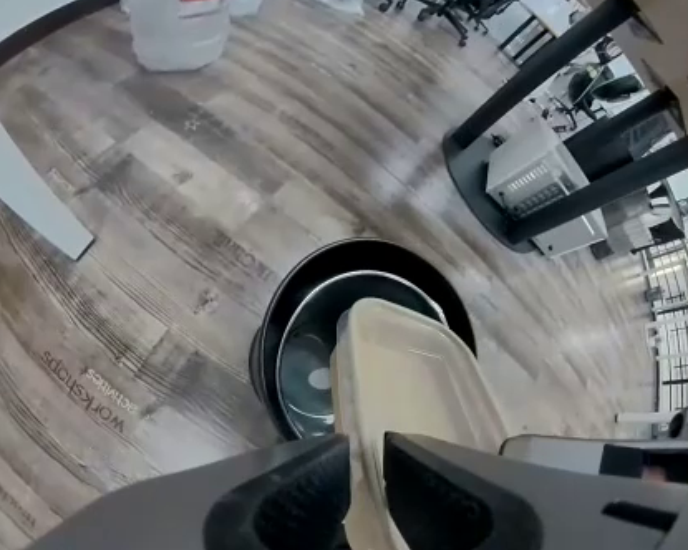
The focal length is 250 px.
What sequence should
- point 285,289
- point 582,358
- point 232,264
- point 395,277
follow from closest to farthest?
1. point 285,289
2. point 395,277
3. point 232,264
4. point 582,358

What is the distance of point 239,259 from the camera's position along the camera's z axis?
463 millimetres

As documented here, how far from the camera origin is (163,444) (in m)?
0.315

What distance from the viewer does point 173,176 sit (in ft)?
1.534

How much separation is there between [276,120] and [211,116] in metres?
0.158

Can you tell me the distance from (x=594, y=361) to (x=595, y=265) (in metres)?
0.778

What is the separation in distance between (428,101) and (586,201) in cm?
72.7

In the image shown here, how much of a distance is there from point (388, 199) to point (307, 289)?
0.509m

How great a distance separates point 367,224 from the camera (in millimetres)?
596

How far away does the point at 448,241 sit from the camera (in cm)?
69.2

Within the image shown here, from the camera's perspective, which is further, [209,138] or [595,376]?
[595,376]

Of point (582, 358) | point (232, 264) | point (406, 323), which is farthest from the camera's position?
point (582, 358)

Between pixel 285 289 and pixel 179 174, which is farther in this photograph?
pixel 179 174

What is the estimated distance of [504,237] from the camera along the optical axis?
807 millimetres

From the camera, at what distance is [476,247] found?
73.7 centimetres

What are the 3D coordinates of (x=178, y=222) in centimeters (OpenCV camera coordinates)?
(-31.2, -10.5, 44.3)

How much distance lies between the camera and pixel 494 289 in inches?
28.12

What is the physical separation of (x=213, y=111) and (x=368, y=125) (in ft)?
1.420

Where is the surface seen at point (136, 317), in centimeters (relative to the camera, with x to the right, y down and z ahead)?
(-35.3, 6.0, 36.7)

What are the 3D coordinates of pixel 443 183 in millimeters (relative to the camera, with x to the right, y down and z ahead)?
(315, -305, 774)

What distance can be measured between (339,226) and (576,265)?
1.393 meters

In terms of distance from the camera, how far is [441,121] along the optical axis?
36.45 inches

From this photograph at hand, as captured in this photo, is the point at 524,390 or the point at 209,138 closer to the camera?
the point at 209,138
